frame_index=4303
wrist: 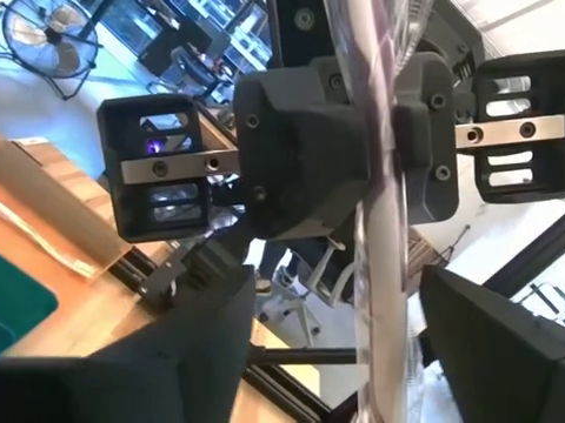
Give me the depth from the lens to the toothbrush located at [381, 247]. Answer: 82 millimeters
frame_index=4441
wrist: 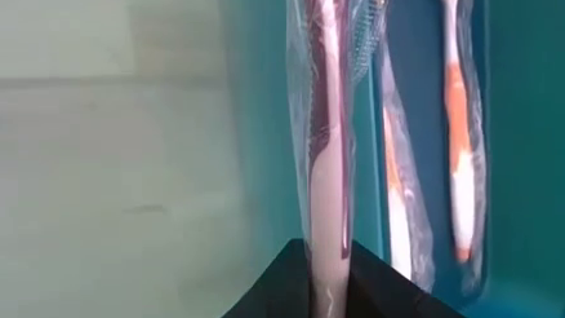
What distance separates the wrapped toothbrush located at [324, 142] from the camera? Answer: 75 millimeters
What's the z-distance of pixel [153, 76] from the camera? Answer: 142 millimeters
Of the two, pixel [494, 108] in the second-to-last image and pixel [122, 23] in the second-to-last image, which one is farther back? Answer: pixel [122, 23] in the second-to-last image
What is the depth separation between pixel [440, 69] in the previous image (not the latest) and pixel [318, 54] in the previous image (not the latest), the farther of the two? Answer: 36 millimeters
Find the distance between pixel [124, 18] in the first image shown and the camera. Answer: 3781 millimeters
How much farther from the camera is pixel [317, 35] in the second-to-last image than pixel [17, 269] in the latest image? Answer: 39 millimeters
